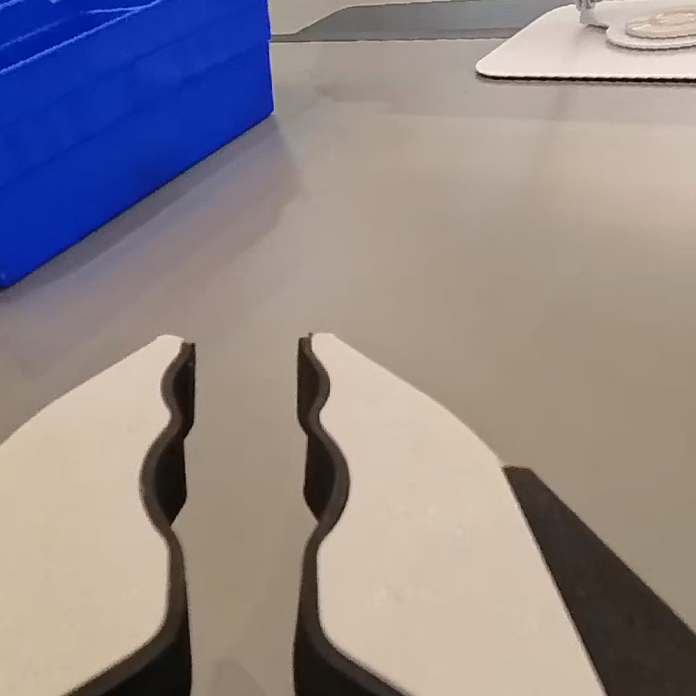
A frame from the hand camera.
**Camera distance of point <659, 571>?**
0.194 meters

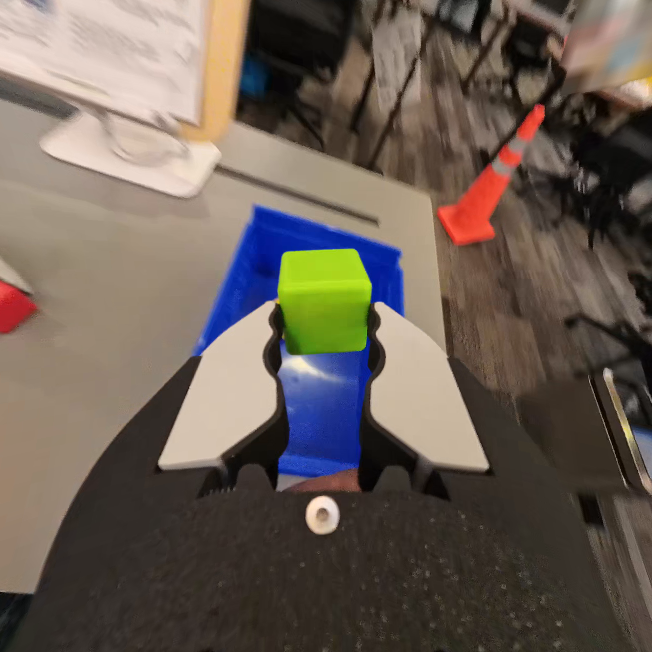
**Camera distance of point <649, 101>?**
1.745 meters

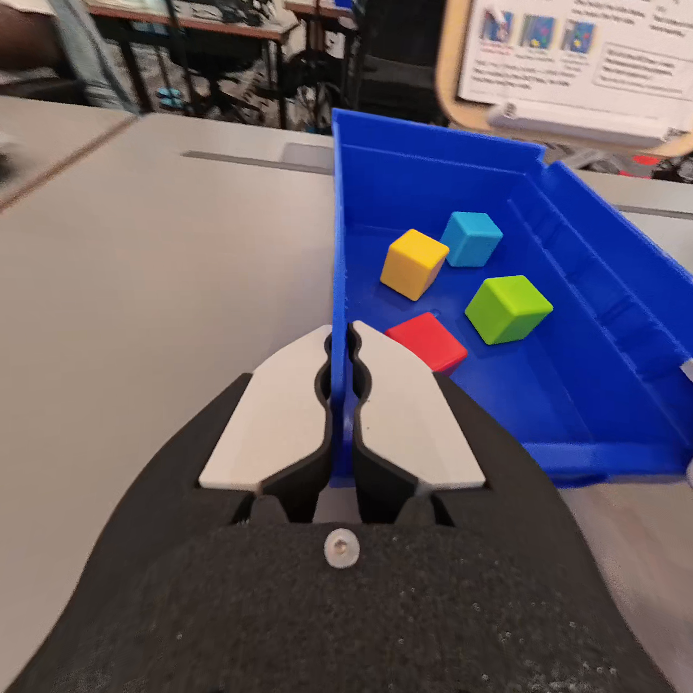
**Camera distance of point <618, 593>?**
0.168 meters

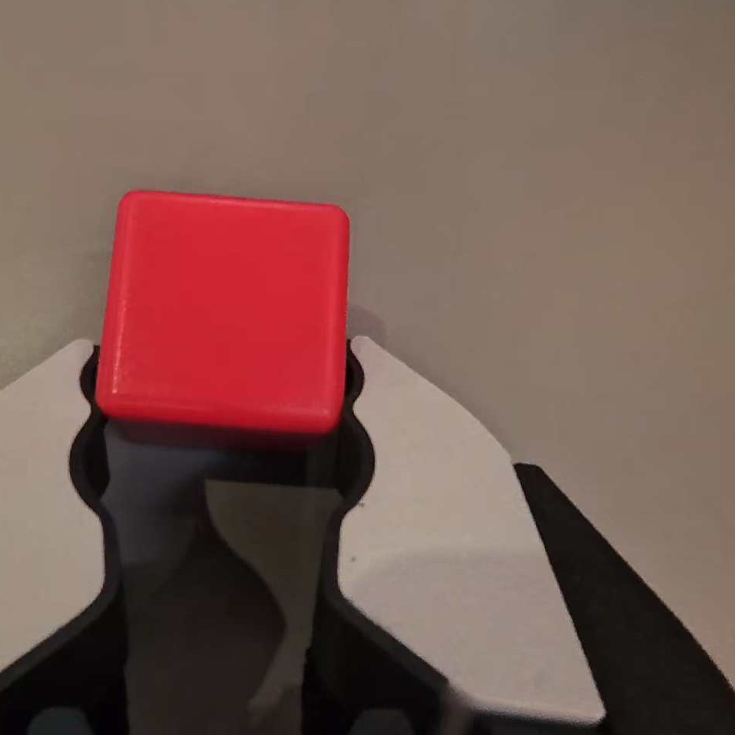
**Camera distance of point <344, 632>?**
0.070 meters

